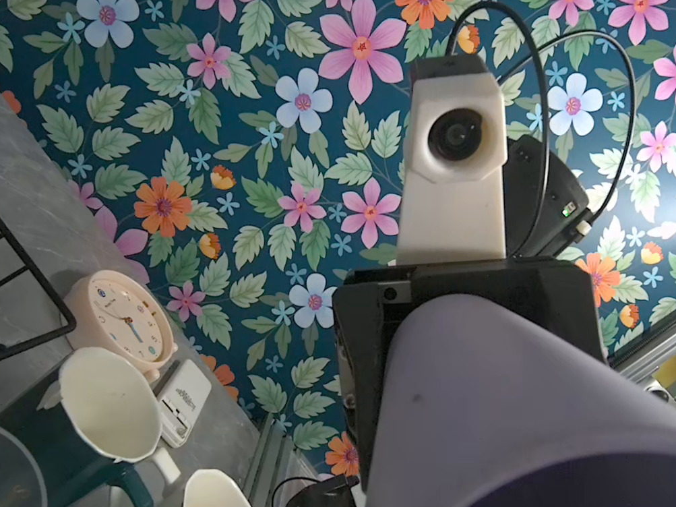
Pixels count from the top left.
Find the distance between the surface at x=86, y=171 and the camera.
0.732 metres

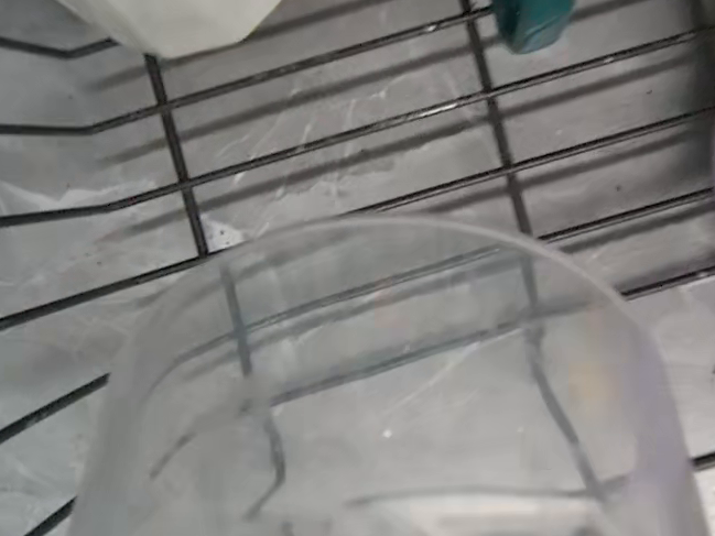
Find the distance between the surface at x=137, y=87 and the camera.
0.278 metres

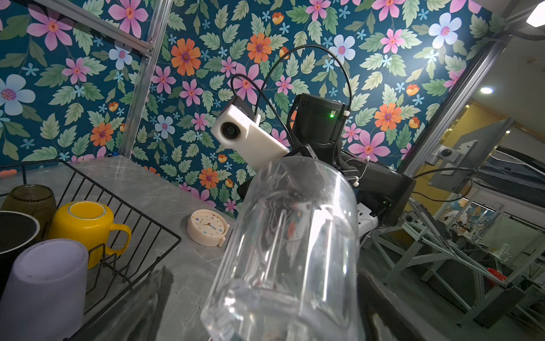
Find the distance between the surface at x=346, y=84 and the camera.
0.661 metres

